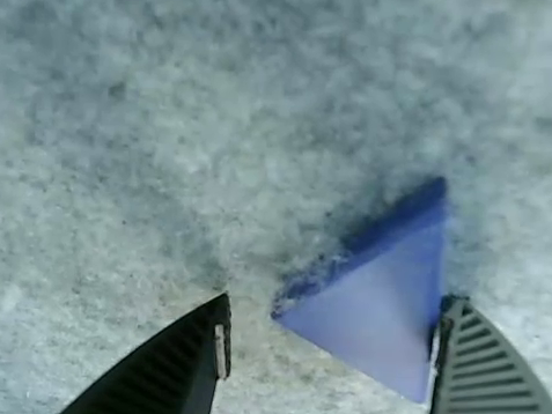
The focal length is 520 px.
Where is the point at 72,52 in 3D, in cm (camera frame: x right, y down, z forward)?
(-3.3, -2.5, 8.4)

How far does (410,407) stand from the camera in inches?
5.37

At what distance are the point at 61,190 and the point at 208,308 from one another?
4.1 cm

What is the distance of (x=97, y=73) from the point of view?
86 millimetres

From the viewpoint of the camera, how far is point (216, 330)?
0.12 m

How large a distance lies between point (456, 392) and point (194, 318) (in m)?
0.06

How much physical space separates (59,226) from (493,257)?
0.09 meters

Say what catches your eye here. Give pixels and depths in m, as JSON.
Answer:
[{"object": "grey carpet", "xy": [112, 131], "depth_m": 0.093}, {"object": "blue triangle", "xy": [389, 287], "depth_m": 0.106}]

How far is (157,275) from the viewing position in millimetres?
117

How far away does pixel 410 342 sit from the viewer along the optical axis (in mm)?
117

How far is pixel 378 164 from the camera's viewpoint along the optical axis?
0.09 m

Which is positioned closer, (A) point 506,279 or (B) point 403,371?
(A) point 506,279

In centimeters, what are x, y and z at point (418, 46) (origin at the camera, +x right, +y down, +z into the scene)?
(2.0, -2.2, 7.5)

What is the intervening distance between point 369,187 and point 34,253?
0.256 ft

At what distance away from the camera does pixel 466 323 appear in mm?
106

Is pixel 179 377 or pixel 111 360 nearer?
pixel 179 377

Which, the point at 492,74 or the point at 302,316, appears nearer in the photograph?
the point at 492,74

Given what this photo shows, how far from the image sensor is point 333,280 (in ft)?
0.35
